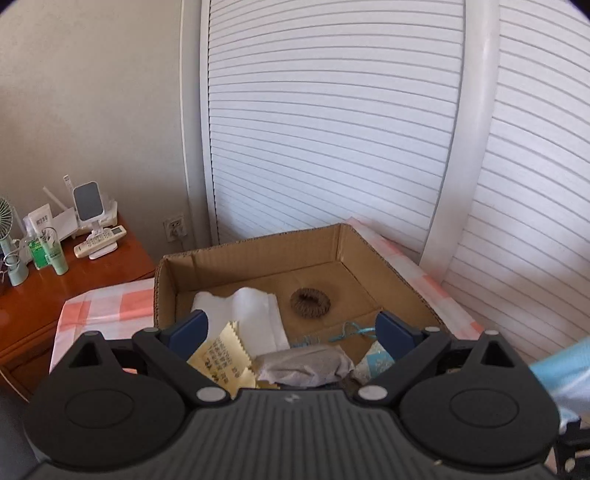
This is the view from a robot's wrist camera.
What's the depth to the white folded cloth near (254, 314)?
a: 0.433 meters b: 0.295 meters
b
What's the depth to the brown hair scrunchie near (310, 304)?
a: 0.317 meters b: 0.533 meters
a
What's the depth to the yellow cloth near (221, 360)?
a: 0.235 meters b: 0.084 meters c: 0.141 meters d: 0.391 meters
a
What's the depth to the surface at (464, 215)?
a: 0.348 meters b: 0.228 meters
a
What's the depth to the grey crumpled cloth near (302, 367)?
a: 0.423 meters b: 0.109 meters c: 0.214 meters d: 0.836 meters
c
What's the depth to the surface at (345, 265)?
a: 0.276 meters b: 0.398 meters
b
What depth does the camera see the surface at (190, 245) at?
a: 1.021 meters b: 2.107 meters
a
